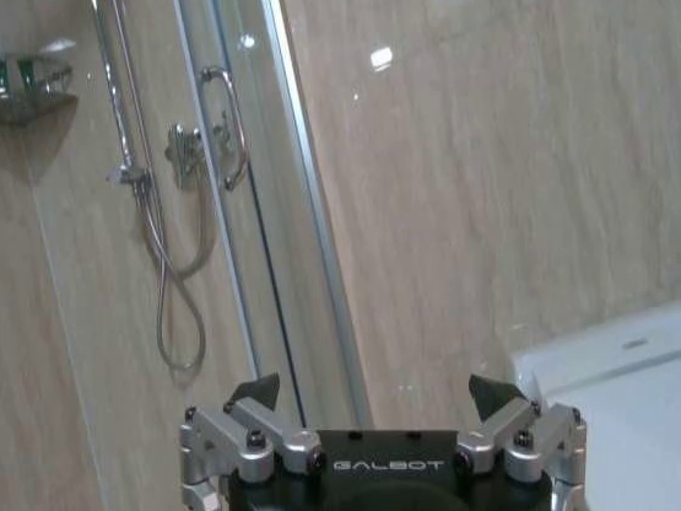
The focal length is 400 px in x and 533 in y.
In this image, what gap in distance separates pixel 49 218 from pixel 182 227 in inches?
15.56

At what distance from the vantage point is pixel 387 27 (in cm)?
92.3

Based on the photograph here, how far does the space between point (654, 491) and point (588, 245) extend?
48.7 centimetres

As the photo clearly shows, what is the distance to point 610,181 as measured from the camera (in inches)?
34.06

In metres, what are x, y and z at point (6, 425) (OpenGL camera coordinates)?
(-0.785, -0.300, -0.943)

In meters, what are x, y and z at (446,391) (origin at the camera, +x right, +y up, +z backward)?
(0.255, -0.246, -0.948)

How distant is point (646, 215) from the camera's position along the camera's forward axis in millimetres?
858

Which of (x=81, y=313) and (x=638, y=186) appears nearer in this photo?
(x=638, y=186)

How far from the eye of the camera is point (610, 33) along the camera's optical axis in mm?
845

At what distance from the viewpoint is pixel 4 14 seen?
1.088m

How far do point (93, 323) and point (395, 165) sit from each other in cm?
88.3

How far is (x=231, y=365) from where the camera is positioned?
1.040 m

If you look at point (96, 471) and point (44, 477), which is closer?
point (44, 477)

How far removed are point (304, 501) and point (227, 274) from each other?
0.951m

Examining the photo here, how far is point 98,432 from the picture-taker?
3.677 ft

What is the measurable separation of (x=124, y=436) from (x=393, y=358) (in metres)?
0.766

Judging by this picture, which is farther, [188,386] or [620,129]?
[188,386]

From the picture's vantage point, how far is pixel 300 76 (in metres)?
0.968

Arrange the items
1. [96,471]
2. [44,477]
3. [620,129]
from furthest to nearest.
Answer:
1. [96,471]
2. [44,477]
3. [620,129]

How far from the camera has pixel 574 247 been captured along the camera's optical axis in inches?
34.85

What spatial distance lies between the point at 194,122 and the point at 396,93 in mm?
513

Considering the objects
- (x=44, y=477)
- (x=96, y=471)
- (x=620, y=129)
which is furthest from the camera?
(x=96, y=471)

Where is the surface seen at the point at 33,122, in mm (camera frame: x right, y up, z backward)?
(-837, 273, -1092)
